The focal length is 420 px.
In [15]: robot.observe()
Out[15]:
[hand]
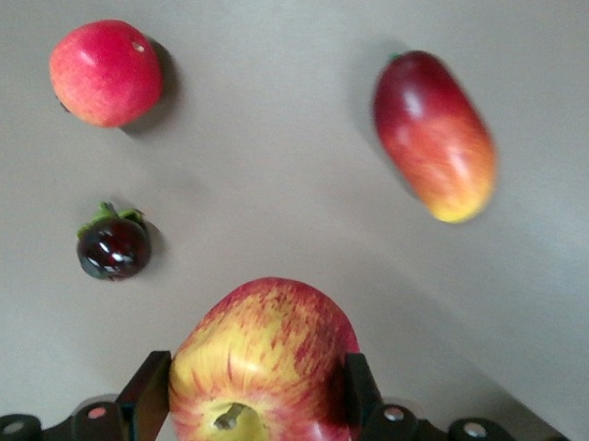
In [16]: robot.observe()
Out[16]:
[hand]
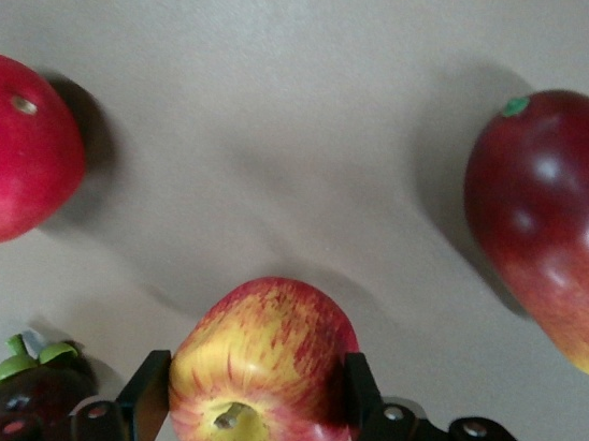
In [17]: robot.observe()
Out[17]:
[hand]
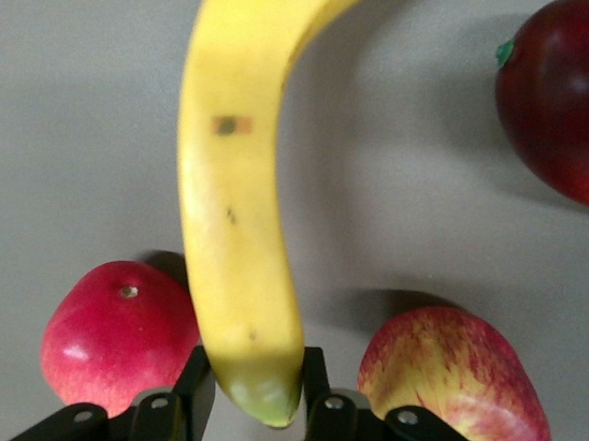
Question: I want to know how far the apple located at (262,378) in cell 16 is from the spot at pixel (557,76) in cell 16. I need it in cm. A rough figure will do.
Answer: Roughly 17 cm

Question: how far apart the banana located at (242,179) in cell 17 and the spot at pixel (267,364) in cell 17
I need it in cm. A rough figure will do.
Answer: Roughly 6 cm

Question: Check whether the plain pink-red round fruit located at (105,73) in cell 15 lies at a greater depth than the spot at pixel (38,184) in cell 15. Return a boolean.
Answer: False

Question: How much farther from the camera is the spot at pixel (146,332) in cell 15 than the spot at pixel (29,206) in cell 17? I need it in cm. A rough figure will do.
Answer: 15 cm

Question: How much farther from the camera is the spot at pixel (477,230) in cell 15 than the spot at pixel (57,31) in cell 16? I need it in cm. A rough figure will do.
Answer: 14 cm

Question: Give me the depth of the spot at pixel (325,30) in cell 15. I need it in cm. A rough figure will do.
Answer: Roughly 32 cm

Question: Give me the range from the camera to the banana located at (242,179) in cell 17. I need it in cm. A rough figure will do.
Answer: Roughly 12 cm

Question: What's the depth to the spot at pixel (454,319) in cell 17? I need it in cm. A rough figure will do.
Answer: Roughly 18 cm

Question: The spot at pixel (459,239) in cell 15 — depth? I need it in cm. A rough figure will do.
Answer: Roughly 34 cm

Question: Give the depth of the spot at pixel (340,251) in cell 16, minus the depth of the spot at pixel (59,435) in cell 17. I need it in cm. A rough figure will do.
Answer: 11 cm

